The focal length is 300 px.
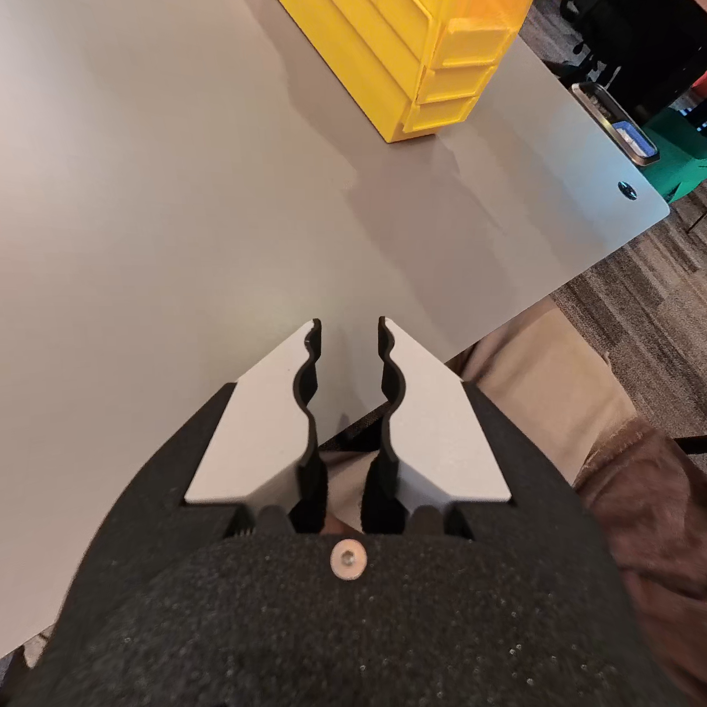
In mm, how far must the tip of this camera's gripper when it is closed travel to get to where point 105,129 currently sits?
255

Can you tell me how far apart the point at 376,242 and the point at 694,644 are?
1.276 feet

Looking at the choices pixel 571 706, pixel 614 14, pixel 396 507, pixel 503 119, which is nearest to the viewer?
pixel 571 706

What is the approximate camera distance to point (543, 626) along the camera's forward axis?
4.3 centimetres

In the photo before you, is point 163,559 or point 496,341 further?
point 496,341

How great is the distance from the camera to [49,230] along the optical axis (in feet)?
0.62

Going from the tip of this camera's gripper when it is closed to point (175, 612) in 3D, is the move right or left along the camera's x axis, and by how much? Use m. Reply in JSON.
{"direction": "left", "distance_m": 0.026}

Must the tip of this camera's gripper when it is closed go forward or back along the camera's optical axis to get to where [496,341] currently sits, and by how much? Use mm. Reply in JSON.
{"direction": "forward", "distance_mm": 177}

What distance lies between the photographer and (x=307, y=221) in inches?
9.93

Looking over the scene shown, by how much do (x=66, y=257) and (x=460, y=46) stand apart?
1.059ft

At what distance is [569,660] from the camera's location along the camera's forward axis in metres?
0.04

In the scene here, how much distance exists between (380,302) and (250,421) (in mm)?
183

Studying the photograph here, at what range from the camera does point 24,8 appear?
0.24m

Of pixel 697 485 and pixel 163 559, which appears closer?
pixel 163 559

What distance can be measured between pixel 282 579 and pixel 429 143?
414 millimetres

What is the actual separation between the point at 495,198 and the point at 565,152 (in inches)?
7.78

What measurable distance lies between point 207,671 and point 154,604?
0.01 meters

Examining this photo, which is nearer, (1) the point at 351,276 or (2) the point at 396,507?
(2) the point at 396,507

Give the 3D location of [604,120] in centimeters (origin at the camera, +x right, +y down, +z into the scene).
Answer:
(93.2, -86.5, 110.3)

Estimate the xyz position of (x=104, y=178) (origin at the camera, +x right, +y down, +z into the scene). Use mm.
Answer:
(-178, -125, 212)

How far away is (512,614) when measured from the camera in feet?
0.14

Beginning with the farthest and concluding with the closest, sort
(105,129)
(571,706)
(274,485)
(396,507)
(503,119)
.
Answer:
1. (503,119)
2. (105,129)
3. (396,507)
4. (274,485)
5. (571,706)

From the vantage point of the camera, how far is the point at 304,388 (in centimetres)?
10.1

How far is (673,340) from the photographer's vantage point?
1428 millimetres

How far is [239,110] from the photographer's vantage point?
10.69 inches

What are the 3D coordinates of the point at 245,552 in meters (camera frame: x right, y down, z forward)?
(-0.018, 0.034, 0.050)

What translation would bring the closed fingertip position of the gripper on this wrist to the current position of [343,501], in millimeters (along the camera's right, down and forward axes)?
(-6, 113, 44)
